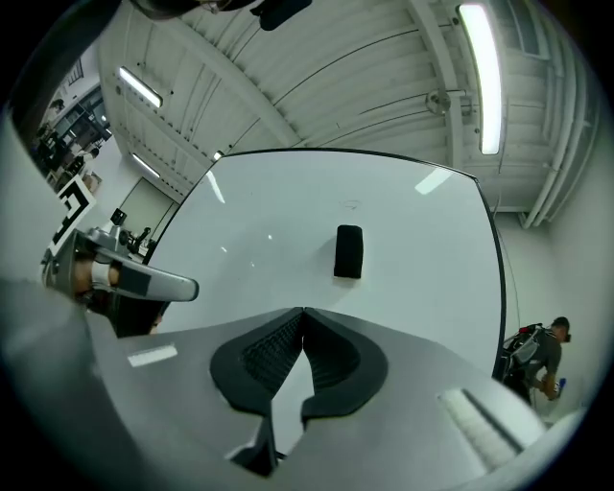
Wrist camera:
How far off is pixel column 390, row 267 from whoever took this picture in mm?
270 mm
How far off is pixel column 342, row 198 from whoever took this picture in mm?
365 mm
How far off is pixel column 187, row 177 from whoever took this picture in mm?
3221 mm
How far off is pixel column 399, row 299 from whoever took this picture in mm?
240 mm
